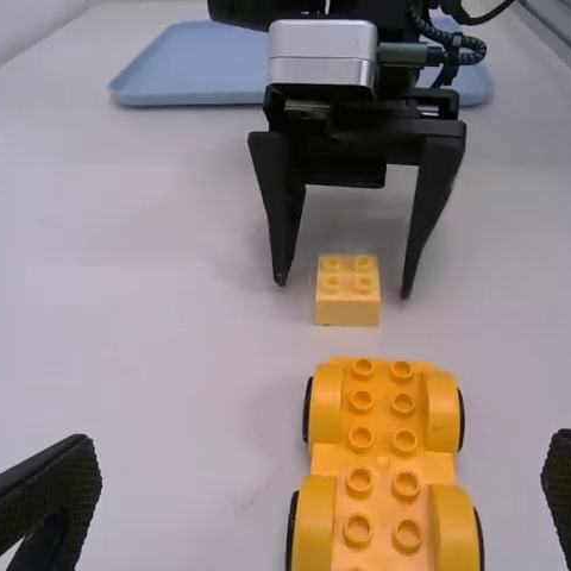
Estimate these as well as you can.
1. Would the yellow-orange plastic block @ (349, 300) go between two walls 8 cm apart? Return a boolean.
True
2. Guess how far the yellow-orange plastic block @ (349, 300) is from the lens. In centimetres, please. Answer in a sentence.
The yellow-orange plastic block @ (349, 300) lies at roughly 23.1 cm from the camera.
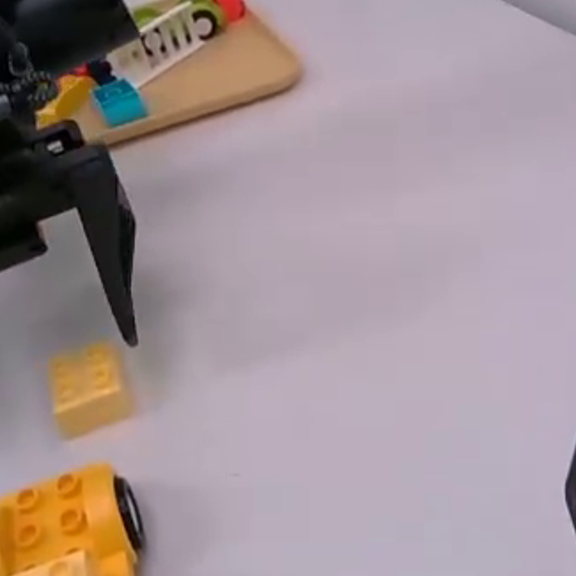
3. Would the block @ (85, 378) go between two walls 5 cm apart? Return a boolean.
True
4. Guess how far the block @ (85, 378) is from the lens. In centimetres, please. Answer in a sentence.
The block @ (85, 378) lies at roughly 31.8 cm from the camera.
